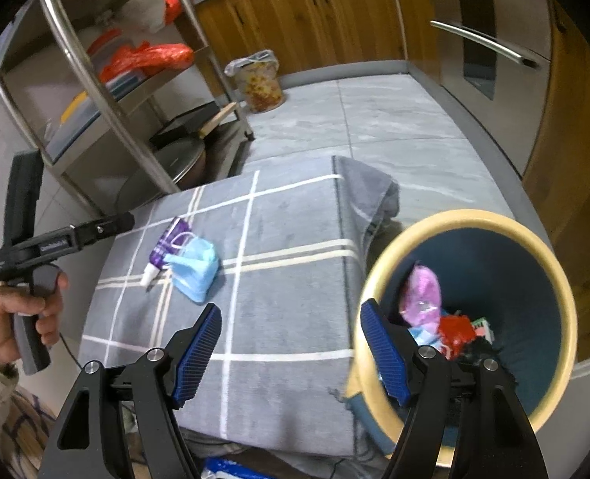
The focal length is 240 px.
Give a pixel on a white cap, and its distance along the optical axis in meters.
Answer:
[149,274], 0.327 meters

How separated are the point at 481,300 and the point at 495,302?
1.09 inches

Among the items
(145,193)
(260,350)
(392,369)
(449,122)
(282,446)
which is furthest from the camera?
(449,122)

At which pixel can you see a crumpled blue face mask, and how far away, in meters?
(194, 268), 0.274 meters

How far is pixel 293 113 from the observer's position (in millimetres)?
1027

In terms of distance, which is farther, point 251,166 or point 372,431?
point 251,166

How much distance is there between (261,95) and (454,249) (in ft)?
3.765

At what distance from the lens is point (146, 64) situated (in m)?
0.373

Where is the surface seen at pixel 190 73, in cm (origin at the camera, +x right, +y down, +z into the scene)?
(-60.4, -97.5, 106.3)

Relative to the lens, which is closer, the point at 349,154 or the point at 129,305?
the point at 129,305

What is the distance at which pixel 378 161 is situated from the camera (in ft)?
2.249

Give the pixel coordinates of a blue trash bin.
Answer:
(526,283)

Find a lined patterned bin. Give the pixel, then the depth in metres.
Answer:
(259, 84), 0.995 metres

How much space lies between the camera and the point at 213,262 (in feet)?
0.946

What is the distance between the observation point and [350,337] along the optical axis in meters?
0.214

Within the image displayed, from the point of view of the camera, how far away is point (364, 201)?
0.401 m

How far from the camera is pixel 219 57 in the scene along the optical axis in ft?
3.527

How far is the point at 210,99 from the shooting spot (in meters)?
1.280

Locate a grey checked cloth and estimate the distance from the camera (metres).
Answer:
(284, 283), 0.274 metres

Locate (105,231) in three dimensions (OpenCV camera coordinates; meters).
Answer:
(-0.165, -0.008, 0.162)

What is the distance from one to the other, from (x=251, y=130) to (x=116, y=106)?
0.787 m

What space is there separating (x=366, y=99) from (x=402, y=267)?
1.019 m

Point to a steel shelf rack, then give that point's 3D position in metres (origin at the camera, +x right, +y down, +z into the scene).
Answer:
(108,115), at (-0.344, -0.232, 0.300)
